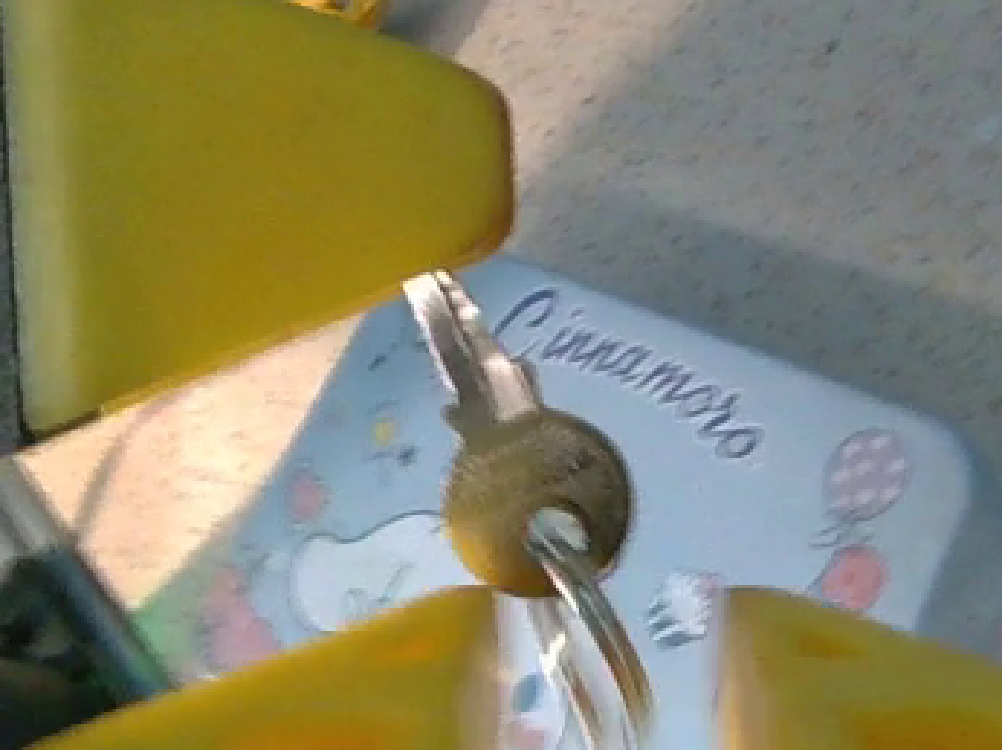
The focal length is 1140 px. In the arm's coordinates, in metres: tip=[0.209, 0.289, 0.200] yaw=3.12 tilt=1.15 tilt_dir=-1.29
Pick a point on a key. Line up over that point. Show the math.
Key: pixel (522, 490)
Going straight down, the gripper lands at: (611, 647)
Gap right in the picture ≈ -0.003 m
Gap up in the picture ≈ 0.011 m
Picture right, in the arm's axes = (cos(yaw), sin(yaw)) = (cos(3.12), sin(3.12)) = (-1.000, 0.022)
Picture up, in the arm's axes = (-sin(yaw), cos(yaw)) = (-0.022, -1.000)
Move = gap right × picture right + gap up × picture up = -0.003 × (-1.000, 0.022) + 0.011 × (-0.022, -1.000) = (0.003, -0.011) m
Goal = tip + move = (0.209, 0.289) + (0.003, -0.011) = (0.212, 0.278) m
Distance to move = √(0.003² + (-0.011)²) = 0.011 m
Lined up before moving (within 0.02 m)? 0.011 < 0.02, so yes
